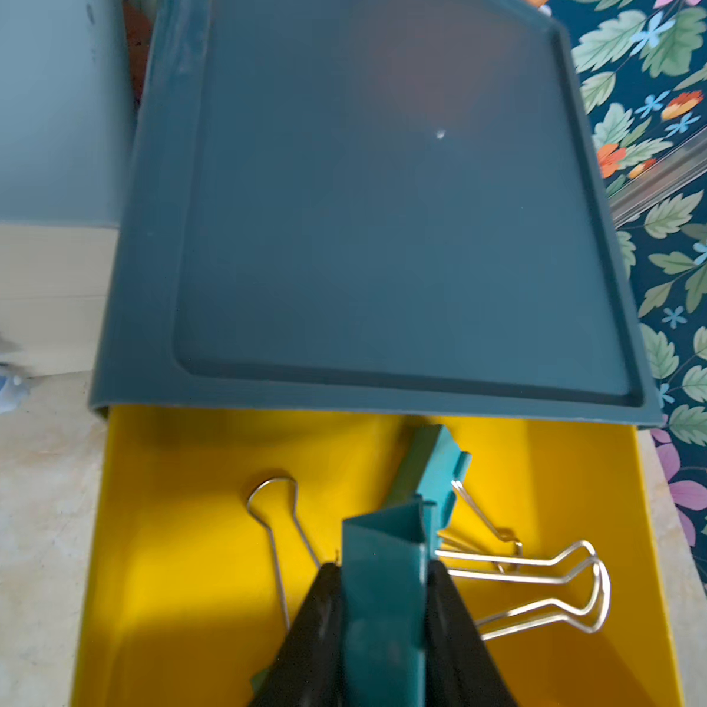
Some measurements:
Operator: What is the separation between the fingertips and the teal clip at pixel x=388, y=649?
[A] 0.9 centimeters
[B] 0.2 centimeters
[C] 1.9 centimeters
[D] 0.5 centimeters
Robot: C
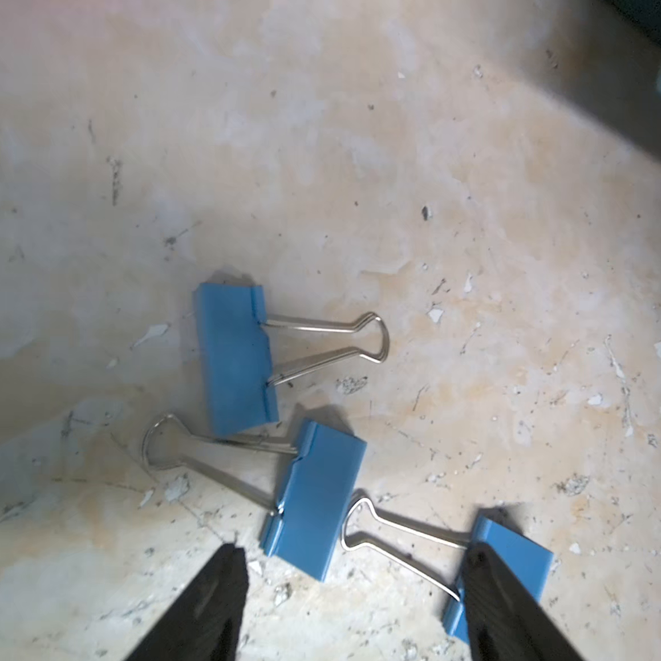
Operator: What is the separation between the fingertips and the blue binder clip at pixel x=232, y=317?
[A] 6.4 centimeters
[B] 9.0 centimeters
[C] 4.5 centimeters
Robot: B
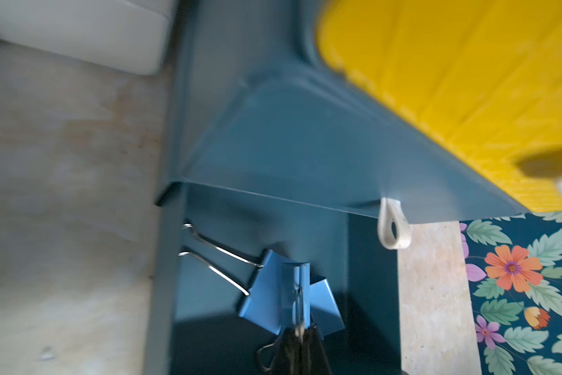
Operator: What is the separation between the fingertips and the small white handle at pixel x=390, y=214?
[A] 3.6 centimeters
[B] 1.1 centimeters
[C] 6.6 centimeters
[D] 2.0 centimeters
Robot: C
